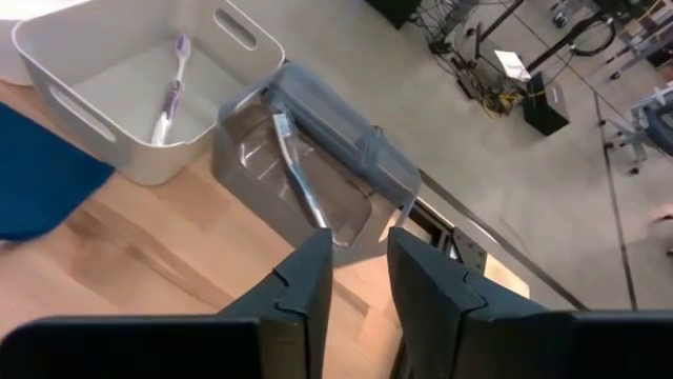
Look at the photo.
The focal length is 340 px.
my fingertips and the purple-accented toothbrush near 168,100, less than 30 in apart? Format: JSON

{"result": true}

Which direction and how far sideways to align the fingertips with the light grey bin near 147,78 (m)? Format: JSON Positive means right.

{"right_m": -0.210}

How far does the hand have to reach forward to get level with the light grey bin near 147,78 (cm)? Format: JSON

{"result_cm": 28.2}

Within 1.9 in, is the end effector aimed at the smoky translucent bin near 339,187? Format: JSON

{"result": false}

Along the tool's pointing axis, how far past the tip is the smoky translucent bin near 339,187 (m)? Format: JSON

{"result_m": 0.295}

